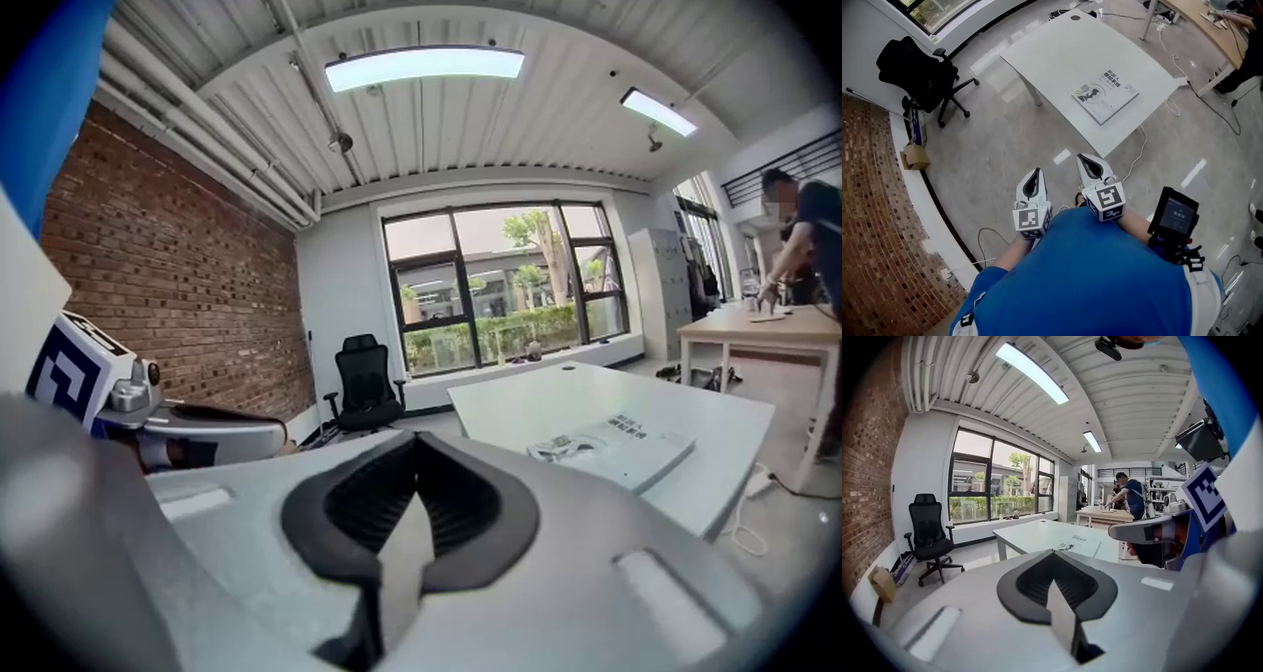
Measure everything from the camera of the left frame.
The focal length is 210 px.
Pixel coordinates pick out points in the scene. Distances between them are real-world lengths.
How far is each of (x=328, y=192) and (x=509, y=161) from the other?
2319mm

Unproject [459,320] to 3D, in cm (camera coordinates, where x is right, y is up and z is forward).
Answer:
(49.4, 19.6, 268.5)

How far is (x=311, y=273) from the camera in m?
2.403

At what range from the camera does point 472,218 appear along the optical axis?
8.780ft

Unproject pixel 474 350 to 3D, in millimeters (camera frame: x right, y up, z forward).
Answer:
(676, -183, 2687)

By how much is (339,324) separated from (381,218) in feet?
4.916

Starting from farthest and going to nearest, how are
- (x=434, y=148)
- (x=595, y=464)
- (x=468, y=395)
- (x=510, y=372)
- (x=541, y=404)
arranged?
(x=510, y=372) → (x=434, y=148) → (x=468, y=395) → (x=541, y=404) → (x=595, y=464)

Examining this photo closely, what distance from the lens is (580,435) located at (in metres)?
0.344

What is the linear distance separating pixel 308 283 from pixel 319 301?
271mm

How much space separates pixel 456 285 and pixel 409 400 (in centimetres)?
156.5

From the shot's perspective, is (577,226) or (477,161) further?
(577,226)

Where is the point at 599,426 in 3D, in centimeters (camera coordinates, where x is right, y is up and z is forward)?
(36.9, -19.2, 34.7)

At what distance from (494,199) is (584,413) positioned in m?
2.991

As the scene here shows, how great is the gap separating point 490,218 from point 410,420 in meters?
2.890

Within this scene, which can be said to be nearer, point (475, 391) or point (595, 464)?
point (595, 464)

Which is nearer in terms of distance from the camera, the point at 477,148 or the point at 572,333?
the point at 477,148

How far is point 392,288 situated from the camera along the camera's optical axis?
8.662ft

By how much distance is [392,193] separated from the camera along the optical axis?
2227 millimetres

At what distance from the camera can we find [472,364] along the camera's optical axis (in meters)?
2.770

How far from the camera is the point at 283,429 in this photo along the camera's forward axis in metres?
0.143

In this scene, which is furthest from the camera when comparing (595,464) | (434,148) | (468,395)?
(434,148)

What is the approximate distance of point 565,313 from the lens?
2744 millimetres

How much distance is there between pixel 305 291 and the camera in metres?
2.412
